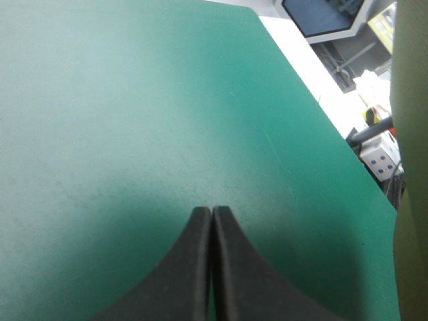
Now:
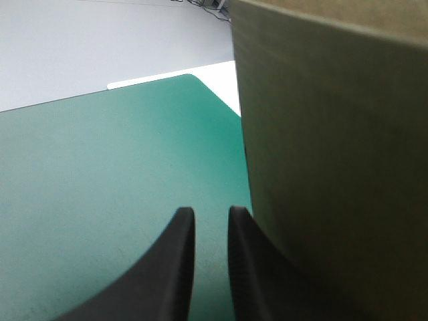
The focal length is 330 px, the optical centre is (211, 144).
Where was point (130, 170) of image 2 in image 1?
[191, 81]
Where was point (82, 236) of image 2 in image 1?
[145, 131]
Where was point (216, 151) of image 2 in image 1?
[270, 90]
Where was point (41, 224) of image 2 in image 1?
[106, 106]
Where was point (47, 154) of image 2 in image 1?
[111, 37]
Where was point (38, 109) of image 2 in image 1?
out of view
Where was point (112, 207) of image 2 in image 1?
[174, 112]
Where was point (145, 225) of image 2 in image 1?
[204, 139]
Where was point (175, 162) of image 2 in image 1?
[233, 87]
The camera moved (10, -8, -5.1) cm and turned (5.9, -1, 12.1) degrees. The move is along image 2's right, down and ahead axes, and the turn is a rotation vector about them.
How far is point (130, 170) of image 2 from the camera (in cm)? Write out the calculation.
Same point in image 1: (191, 81)
Lens distortion: small
With the camera's turn undone = (191, 81) rotated by (-5.9, 1, -12.1) degrees = (188, 120)
Parallax in x = 188 - 130 = 58 px
Pixels from centre = 188 - 211 = -23 px
Depth = (focal length * move right - pixels from centre * move ahead) / parallax = (330 * 10 - (-23) * (-5.1)) / 58 = (3300 - 117.3) / 58 = 3182.7 / 58 = 54.9 cm
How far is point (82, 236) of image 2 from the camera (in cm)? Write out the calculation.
Same point in image 1: (145, 131)
Lens distortion: small
With the camera's turn undone = (145, 131) rotated by (-5.9, 1, -12.1) degrees = (153, 178)
Parallax in x = 153 - 82 = 71 px
Pixels from centre = 153 - 211 = -58 px
Depth = (focal length * move right - pixels from centre * move ahead) / parallax = (330 * 10 - (-58) * (-5.1)) / 71 = (3300 - 295.8) / 71 = 3004.2 / 71 = 42.3 cm
